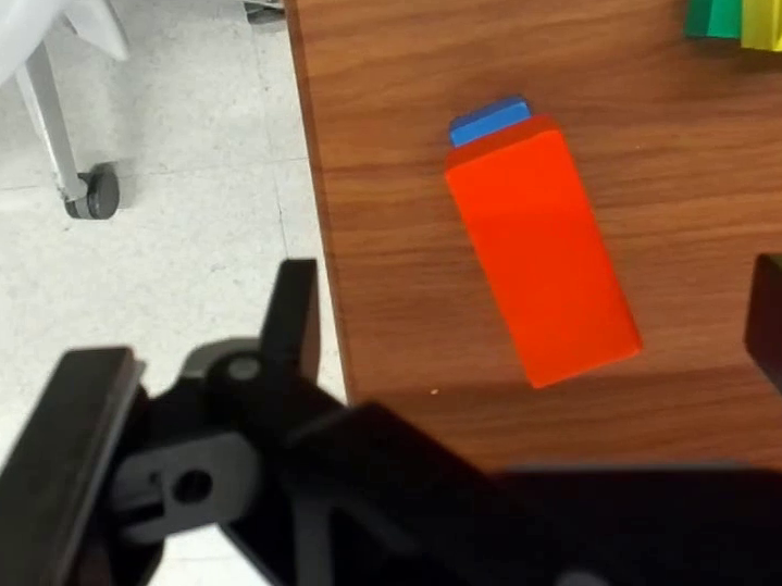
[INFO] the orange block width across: 28 millimetres
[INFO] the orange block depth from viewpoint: 184 millimetres
